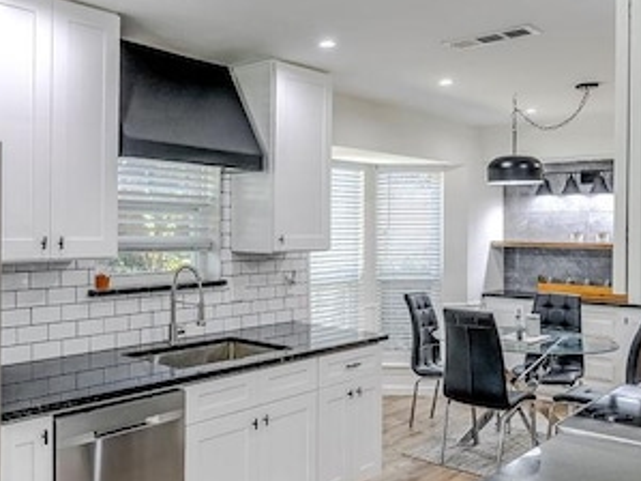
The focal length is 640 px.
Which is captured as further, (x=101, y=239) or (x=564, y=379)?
(x=564, y=379)

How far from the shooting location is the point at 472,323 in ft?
14.0

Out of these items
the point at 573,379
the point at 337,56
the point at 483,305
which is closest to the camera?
the point at 337,56

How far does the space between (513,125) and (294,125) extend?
288 centimetres

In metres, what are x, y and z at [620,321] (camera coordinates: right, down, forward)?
(2.52, 0.70, 6.30)

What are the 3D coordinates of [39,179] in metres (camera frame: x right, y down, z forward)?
(-1.17, -0.26, 2.52)

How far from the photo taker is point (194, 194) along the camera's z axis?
3.78 m

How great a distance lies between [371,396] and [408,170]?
121 inches

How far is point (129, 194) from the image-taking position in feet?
11.1

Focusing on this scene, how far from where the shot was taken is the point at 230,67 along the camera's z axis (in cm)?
392

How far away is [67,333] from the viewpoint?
2965 mm

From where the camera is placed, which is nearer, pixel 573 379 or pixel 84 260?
pixel 84 260

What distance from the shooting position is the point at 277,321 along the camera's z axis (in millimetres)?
4331

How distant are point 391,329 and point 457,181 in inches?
63.7

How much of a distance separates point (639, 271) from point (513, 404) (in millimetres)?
3400

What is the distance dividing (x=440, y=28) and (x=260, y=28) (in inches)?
36.3

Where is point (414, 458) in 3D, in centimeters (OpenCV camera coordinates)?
(61, 151, 473)

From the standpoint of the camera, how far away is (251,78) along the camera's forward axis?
12.7 ft

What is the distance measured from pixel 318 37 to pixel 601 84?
7.78ft

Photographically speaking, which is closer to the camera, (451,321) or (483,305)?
(451,321)

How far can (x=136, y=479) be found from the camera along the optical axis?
2.48 m

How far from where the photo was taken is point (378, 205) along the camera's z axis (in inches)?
247

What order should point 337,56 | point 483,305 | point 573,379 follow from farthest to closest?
point 483,305, point 573,379, point 337,56
